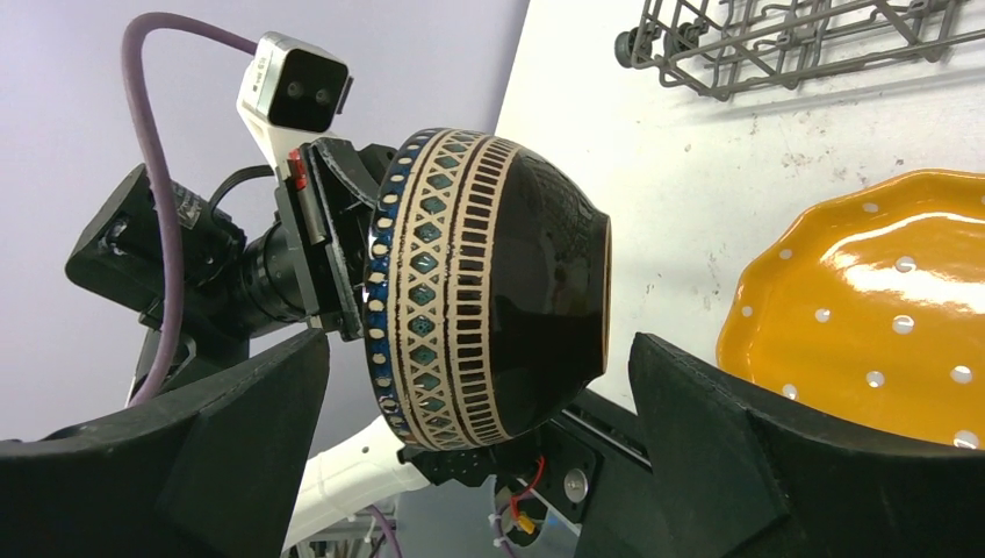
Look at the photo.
Someone sharing the camera's viewpoint is told to glance toward the scalloped orange plate @ 853,331. With 12 o'clock straight ahead, should they glance nearer 9 o'clock or 3 o'clock?
3 o'clock
Placing a thin print of this photo face down on a lightbox and looking down through the paper, which side would the scalloped orange plate @ 853,331 appear on: left or right?
Left
